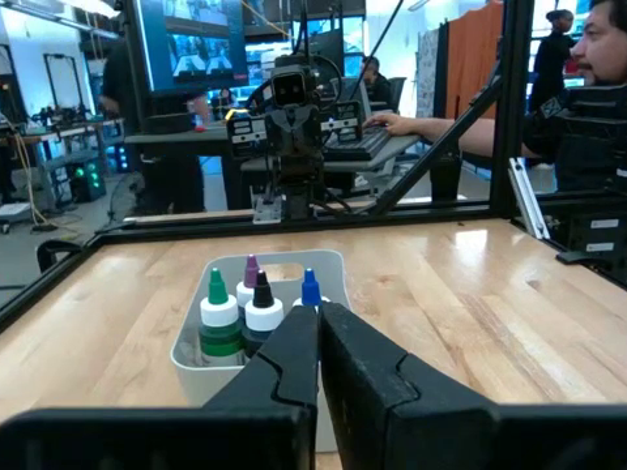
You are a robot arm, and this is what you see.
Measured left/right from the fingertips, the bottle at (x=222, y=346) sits 4.8 cm to the left.
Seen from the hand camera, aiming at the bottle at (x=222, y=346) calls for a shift down.
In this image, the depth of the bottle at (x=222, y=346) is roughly 31.1 cm.
